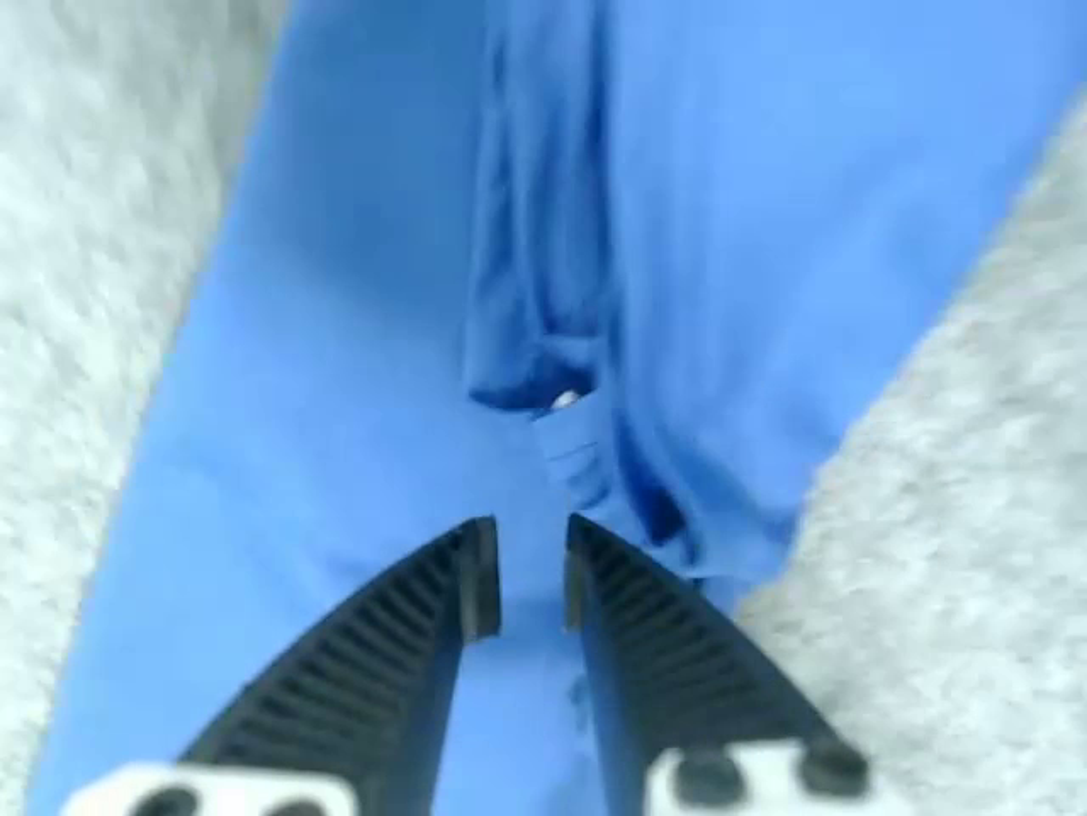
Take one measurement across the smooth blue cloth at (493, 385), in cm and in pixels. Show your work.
Actual size ≈ 13.5 cm
Endpoints: (201, 280), (800, 497)
Size in the image = √((800 - 201)² + (497 - 280)²) = 637 px
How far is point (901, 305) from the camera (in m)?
0.14
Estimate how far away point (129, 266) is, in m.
0.16
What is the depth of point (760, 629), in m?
0.19
